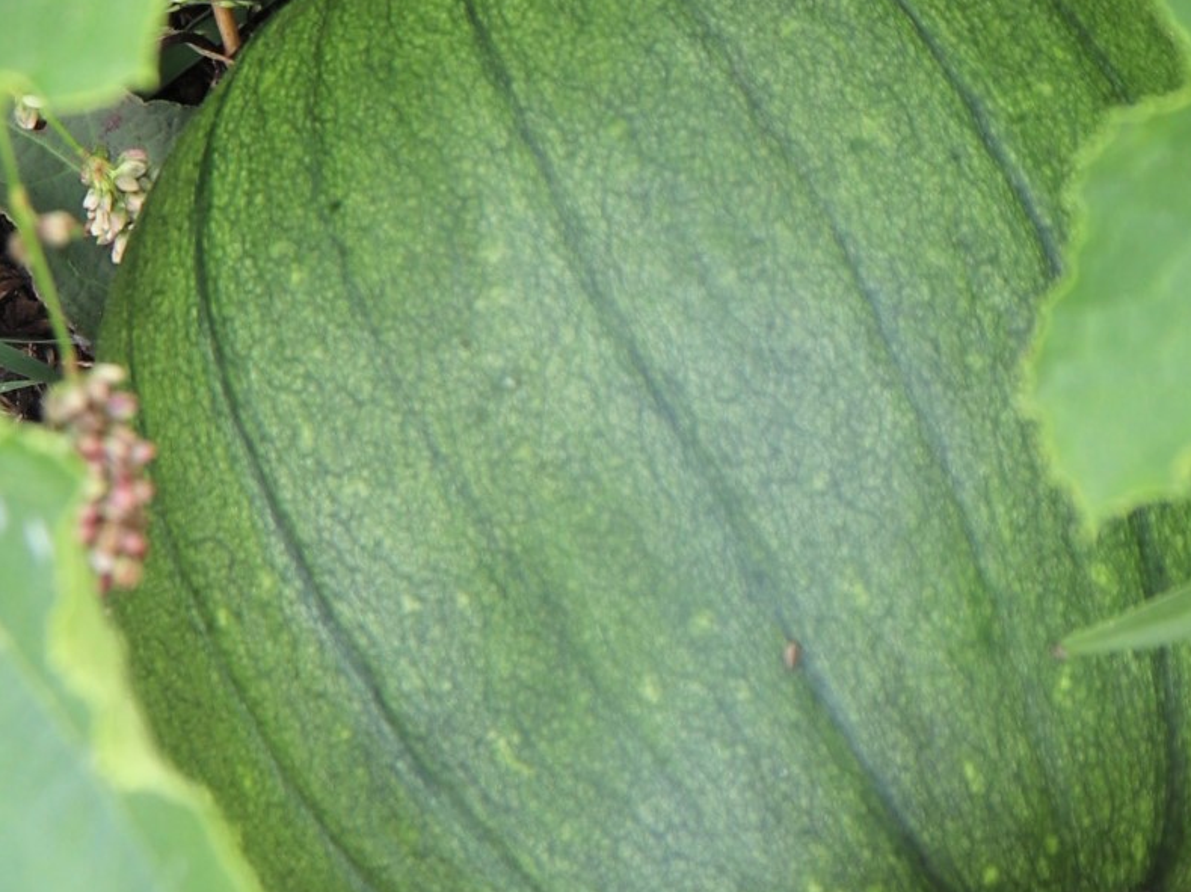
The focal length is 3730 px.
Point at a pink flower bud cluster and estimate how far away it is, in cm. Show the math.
Position in the image: (110, 470)
Edge pixels: (92, 370), (127, 587)
Size in the image = √((127 − 92)² + (587 − 370)²) = 220 px
Actual size ≈ 2.5 cm
Distance from the camera = focal length × actual size ÷ size in the image = 3730 × 2.5 ÷ 220 = 42.4 cm
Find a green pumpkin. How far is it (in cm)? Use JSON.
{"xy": [693, 532], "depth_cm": 48.0}
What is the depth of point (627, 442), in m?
0.482
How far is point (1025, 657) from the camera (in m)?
0.485
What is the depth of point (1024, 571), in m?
0.484
